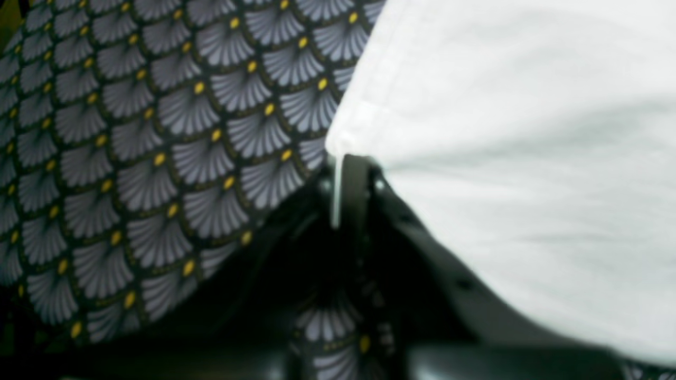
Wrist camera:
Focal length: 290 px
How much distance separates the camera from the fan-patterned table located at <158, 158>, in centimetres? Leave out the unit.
13.8
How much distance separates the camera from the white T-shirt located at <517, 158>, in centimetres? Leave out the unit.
11.1
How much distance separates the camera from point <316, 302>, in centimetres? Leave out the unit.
11.2
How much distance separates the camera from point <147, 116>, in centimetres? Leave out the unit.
14.5
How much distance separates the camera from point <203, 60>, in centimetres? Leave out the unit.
14.9
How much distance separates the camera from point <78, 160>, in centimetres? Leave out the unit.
14.5
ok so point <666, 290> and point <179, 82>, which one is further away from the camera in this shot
point <179, 82>
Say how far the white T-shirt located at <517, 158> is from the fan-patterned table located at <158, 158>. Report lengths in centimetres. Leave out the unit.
16.0
